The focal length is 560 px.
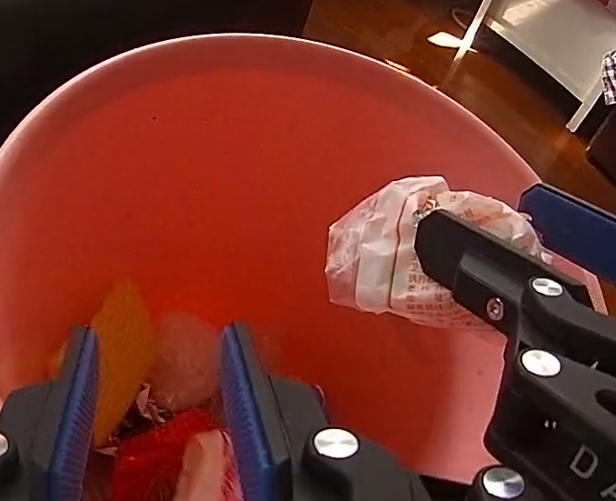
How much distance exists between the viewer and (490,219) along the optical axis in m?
0.149

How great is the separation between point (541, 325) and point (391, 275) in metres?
0.060

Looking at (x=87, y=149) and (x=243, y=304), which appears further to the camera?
(x=243, y=304)

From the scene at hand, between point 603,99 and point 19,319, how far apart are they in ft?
4.647

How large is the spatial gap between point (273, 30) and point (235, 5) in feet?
0.581

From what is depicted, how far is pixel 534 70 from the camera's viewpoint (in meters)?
1.453

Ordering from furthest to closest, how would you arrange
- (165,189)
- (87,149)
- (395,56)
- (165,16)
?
(395,56) > (165,16) > (165,189) > (87,149)

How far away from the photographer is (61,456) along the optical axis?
7.5cm

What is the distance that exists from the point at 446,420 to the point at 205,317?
0.160 m

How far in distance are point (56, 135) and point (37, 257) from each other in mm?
43

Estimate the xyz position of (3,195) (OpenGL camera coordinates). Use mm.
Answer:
(-86, 15, -143)

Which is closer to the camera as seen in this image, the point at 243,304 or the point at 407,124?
the point at 407,124

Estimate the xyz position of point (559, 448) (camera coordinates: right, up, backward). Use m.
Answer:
(0.041, -0.031, -0.078)

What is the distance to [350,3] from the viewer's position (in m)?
1.337

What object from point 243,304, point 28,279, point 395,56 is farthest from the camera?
point 395,56

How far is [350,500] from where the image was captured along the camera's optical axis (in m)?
0.072

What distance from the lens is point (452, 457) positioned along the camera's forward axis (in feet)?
0.776

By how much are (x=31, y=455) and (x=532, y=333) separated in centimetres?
9.1

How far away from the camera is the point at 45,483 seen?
0.228ft

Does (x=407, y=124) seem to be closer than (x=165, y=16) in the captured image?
Yes

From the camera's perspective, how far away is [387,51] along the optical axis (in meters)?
1.248

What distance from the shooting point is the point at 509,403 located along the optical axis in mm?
86

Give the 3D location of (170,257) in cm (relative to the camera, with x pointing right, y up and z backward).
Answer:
(-7.1, -0.4, -28.3)
